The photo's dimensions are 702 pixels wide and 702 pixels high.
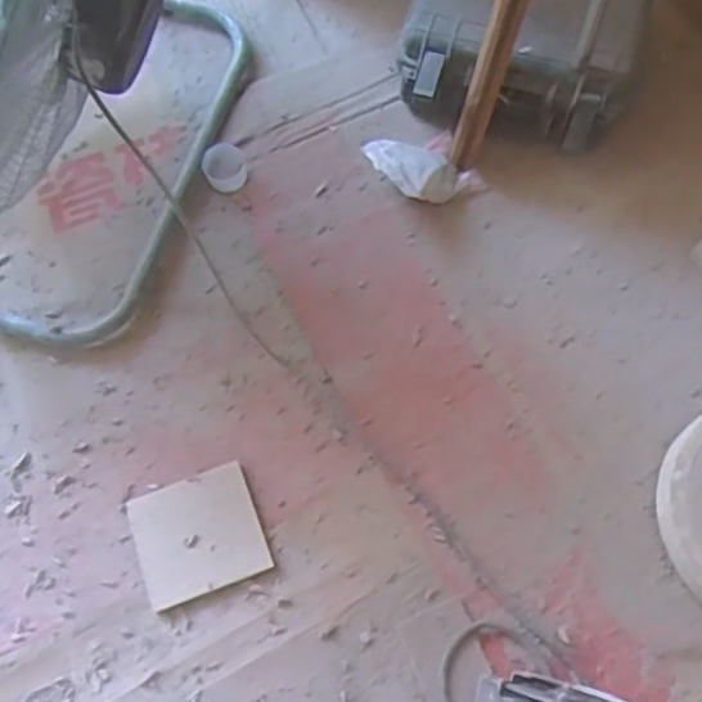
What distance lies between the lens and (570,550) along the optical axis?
78.9 cm

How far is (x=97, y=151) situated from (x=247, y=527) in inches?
20.59

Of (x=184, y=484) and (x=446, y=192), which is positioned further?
(x=446, y=192)

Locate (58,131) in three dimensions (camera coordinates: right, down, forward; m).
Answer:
(-0.317, -0.238, 0.809)

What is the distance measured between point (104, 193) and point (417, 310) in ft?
1.393

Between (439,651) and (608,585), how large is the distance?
0.629 ft

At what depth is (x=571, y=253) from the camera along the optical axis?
91.3 cm

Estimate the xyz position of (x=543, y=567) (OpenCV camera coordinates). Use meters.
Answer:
(0.201, 0.227, 0.782)

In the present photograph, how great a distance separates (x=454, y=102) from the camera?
3.004ft

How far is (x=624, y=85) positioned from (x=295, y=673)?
742 mm

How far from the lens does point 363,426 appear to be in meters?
0.838

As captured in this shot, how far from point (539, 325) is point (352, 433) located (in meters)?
0.256

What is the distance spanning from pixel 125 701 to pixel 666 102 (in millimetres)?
938

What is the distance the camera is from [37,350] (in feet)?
2.806

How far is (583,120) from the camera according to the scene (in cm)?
87.5

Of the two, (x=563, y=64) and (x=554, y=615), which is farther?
(x=563, y=64)

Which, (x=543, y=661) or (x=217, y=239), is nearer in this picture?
(x=543, y=661)

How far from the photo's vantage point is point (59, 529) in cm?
79.0

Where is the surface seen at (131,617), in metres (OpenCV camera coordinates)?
(-0.222, 0.270, 0.755)

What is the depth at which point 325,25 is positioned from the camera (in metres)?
1.035

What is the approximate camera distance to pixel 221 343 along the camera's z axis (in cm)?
86.8
